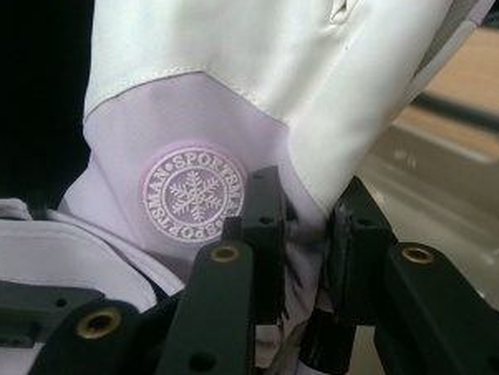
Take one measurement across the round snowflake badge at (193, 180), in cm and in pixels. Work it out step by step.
Actual size ≈ 2.7 cm
Endpoints: (193, 148), (193, 241)
Size in the image = 241 − 148 = 93 px
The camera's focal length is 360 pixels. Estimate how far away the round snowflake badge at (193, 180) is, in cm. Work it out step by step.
Depth = focal length × actual size ÷ size in the image = 360 × 2.7 ÷ 93 = 10.5 cm
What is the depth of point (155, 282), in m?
0.099
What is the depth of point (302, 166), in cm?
9.6
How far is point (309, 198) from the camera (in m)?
0.095
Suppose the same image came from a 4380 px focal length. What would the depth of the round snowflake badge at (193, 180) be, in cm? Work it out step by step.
Depth = focal length × actual size ÷ size in the image = 4380 × 2.7 ÷ 93 = 127.2 cm
